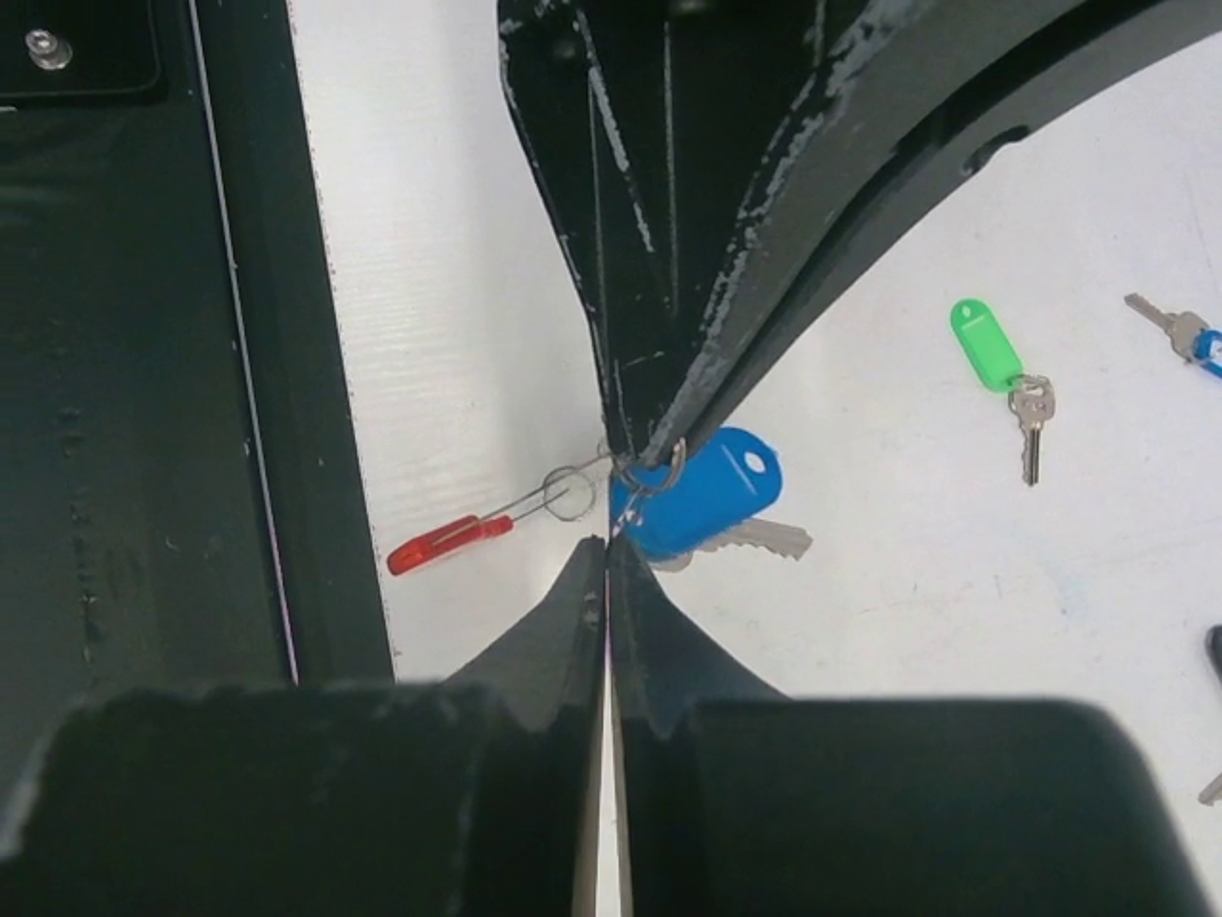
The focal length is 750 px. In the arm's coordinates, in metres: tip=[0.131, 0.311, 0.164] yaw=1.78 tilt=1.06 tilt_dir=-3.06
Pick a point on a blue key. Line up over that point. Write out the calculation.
Blue key: at (728, 482)
Going straight down, the gripper lands at: (527, 572)
Gap right in the image ≈ 0.029 m
Gap up in the image ≈ 0.016 m
Image right, in the arm's axes = (cos(yaw), sin(yaw)) = (cos(1.78), sin(1.78)) = (-0.208, 0.978)
Image up, in the arm's axes = (-sin(yaw), cos(yaw)) = (-0.978, -0.208)
Move = gap right * image right + gap up * image up = 0.029 * (-0.208, 0.978) + 0.016 * (-0.978, -0.208) = (-0.022, 0.025) m
Target = tip + move = (0.131, 0.311) + (-0.022, 0.025) = (0.109, 0.336) m
Length of the move = sqrt((-0.022)^2 + 0.025^2) = 0.033 m
Lined up before moving (within 0.02 m)? 0.033 >= 0.02, so no
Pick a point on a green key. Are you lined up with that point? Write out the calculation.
Green key: at (986, 344)
Going straight down, the gripper lands at: (527, 572)
Gap right in the image ≈ 0.216 m
Gap up in the image ≈ 0.107 m
Image right, in the arm's axes = (cos(yaw), sin(yaw)) = (cos(1.78), sin(1.78)) = (-0.208, 0.978)
Image up, in the arm's axes = (-sin(yaw), cos(yaw)) = (-0.978, -0.208)
Move = gap right * image right + gap up * image up = 0.216 * (-0.208, 0.978) + 0.107 * (-0.978, -0.208) = (-0.150, 0.189) m
Target = tip + move = (0.131, 0.311) + (-0.150, 0.189) = (-0.019, 0.500) m
Length of the move = sqrt((-0.150)^2 + 0.189^2) = 0.241 m
Lined up (within 0.02 m)? 0.241 >= 0.02, so no
